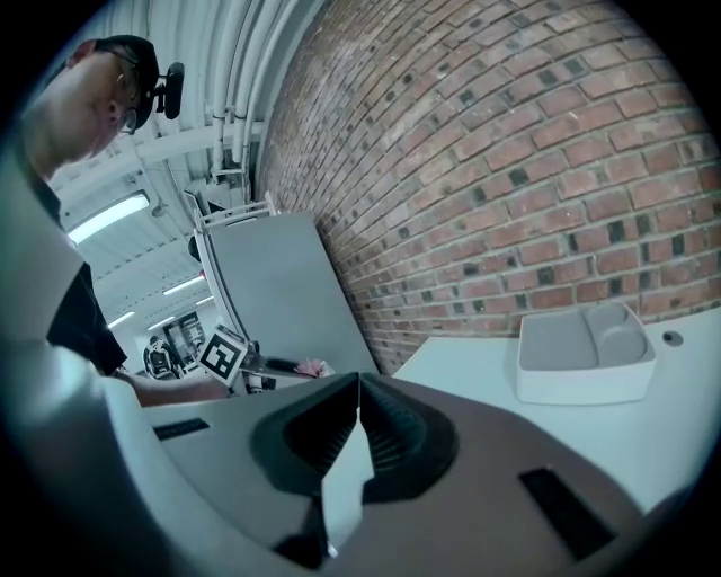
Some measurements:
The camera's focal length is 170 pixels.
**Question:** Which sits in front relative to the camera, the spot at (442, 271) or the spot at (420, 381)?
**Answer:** the spot at (420, 381)

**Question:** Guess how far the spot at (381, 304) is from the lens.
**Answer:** about 783 mm

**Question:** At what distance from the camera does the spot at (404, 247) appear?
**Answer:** about 570 mm

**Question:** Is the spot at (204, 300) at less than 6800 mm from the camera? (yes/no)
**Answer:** yes

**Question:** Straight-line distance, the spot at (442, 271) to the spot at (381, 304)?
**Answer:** about 352 mm

